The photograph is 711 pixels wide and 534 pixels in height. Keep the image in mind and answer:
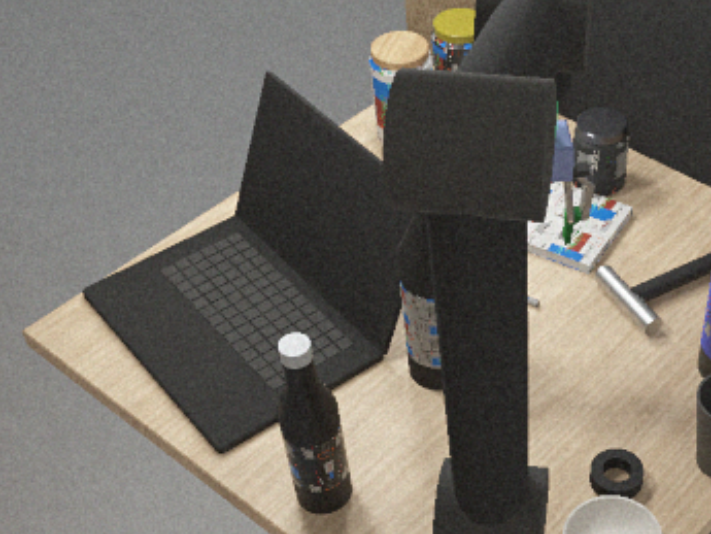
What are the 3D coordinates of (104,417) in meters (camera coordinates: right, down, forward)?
(-0.540, 0.329, 2.620)

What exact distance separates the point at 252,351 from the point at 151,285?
0.599 ft

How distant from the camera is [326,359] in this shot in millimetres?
1383

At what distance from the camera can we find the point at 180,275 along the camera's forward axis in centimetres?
151.4

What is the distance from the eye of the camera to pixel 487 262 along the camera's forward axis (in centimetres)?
75.4

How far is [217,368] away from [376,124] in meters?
0.51

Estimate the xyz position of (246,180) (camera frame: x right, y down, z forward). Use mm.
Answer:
(-139, -111, 1561)

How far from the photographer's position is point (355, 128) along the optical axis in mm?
1731

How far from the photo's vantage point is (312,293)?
1467 mm

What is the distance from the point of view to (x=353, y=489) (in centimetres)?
125.5

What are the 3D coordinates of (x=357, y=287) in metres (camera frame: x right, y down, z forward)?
(0.003, 0.025, 1.402)

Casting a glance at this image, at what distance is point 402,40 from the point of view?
1614 mm

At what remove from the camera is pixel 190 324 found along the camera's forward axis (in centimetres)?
144.8

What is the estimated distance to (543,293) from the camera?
4.739ft
